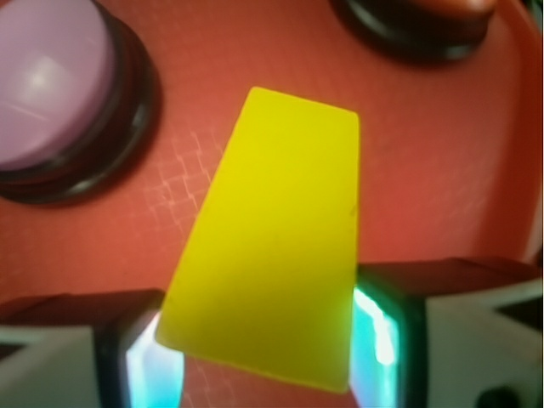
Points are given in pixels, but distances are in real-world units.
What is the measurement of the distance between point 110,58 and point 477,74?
6.69 inches

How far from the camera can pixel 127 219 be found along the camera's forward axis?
0.12 meters

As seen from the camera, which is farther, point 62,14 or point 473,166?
point 473,166

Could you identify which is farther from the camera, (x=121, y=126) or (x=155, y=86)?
(x=155, y=86)

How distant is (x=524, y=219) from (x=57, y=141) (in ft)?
0.62

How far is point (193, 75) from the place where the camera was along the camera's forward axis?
12.5cm

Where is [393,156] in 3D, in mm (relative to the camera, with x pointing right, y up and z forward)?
(61, 23, 125)

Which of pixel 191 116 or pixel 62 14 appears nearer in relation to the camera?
pixel 62 14

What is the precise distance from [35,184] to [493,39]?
0.759 ft

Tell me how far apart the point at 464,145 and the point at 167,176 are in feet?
0.45

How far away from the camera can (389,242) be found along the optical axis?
0.12 metres

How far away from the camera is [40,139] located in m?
0.08

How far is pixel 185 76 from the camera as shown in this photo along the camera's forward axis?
125 mm

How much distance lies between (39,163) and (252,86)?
8.9 cm

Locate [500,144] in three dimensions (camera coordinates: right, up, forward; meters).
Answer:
(0.120, 0.031, 0.129)

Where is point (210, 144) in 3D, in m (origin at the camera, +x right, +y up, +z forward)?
(-0.021, 0.027, 0.121)

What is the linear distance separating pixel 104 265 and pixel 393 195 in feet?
0.42

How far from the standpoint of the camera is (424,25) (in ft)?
0.37

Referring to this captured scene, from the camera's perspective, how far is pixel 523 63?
13.8 centimetres

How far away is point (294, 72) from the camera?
128 mm

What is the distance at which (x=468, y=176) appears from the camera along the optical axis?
12.6cm
